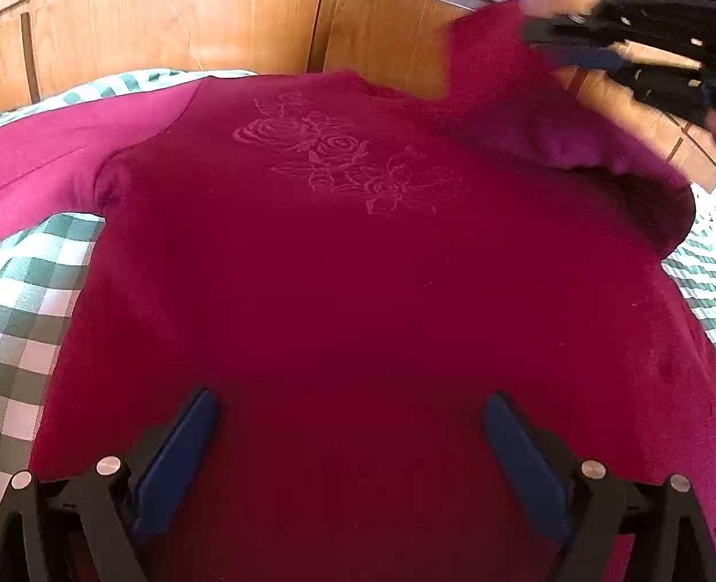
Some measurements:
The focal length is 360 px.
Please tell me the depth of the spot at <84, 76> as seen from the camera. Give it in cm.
It's about 28.1 centimetres away.

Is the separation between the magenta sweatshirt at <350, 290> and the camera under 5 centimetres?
no

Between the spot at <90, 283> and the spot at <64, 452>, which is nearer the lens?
It looks like the spot at <64, 452> is nearer.

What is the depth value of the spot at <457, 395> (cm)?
11.4 centimetres.

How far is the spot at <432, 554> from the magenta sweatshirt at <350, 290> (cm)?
About 9.4 centimetres.

